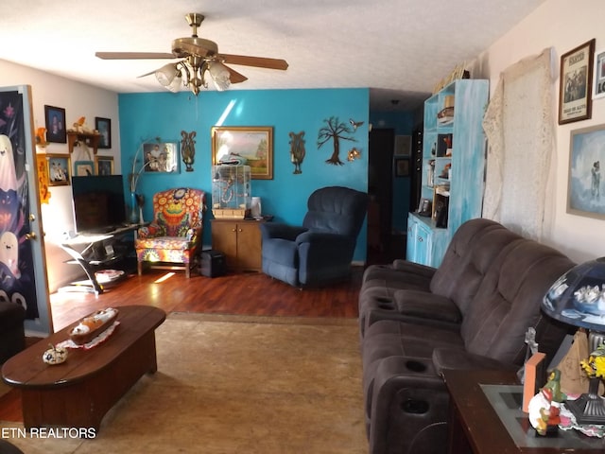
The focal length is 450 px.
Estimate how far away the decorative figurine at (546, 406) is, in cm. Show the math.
Opposite edges: (550, 372), (544, 436)
True span: about 17.9 cm
Apparent span = sqrt((550 - 544)^2 + (436 - 372)^2) = 64 px
Depth = focal length * true span / apparent span = 450 * 17.9 / 64 = 125.9 cm
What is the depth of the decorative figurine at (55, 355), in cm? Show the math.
Opposite edges: (42, 355), (67, 355)
True span: about 12.4 cm
Apparent span = 67 - 42 = 25 px
Depth = focal length * true span / apparent span = 450 * 12.4 / 25 = 223.2 cm
